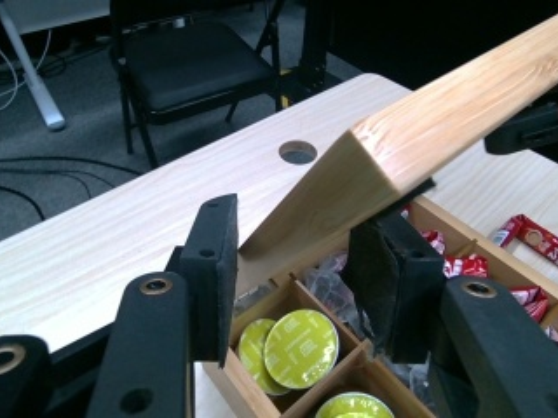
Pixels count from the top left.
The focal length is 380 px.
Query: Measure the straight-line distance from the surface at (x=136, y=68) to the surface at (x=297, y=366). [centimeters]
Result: 101 cm
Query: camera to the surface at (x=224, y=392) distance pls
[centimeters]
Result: The depth is 27 cm.
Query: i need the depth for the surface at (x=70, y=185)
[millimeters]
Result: 1296 mm.
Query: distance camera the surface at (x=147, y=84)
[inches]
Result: Around 39 in.
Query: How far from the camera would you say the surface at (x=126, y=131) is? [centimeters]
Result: 121 cm, roughly.
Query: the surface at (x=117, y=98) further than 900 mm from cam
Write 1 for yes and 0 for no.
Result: 1
